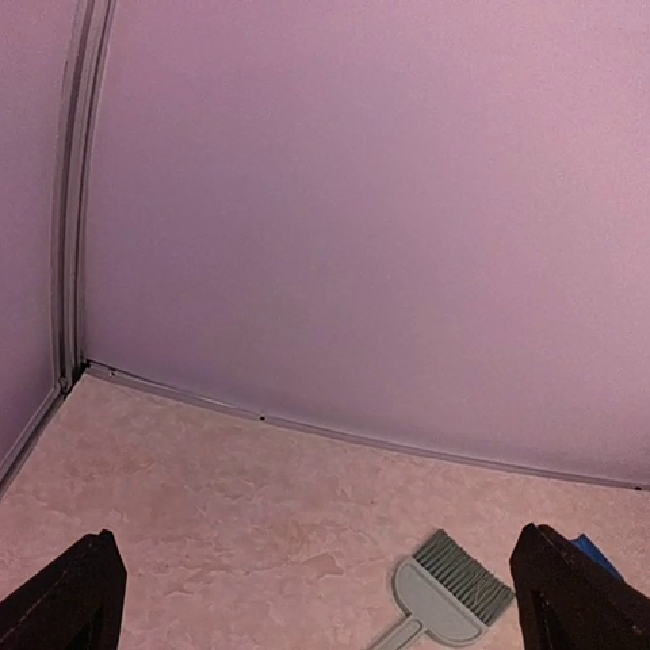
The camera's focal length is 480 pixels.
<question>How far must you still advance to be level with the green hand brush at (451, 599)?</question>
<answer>The green hand brush at (451, 599): 197 mm.</answer>
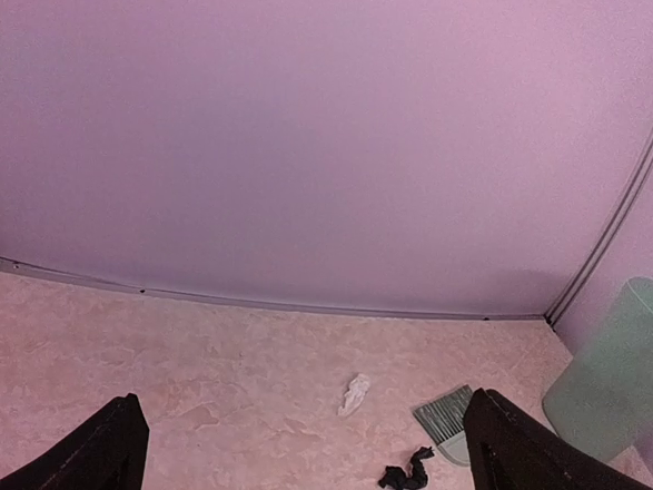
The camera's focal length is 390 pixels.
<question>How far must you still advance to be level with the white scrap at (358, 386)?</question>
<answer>The white scrap at (358, 386): 282 mm.</answer>
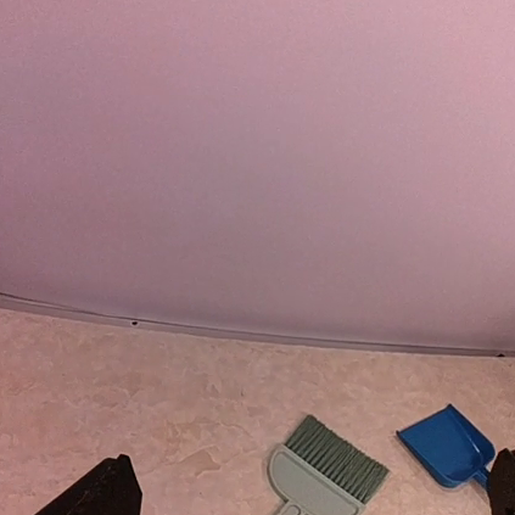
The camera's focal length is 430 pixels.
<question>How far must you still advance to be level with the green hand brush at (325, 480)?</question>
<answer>The green hand brush at (325, 480): 234 mm.</answer>
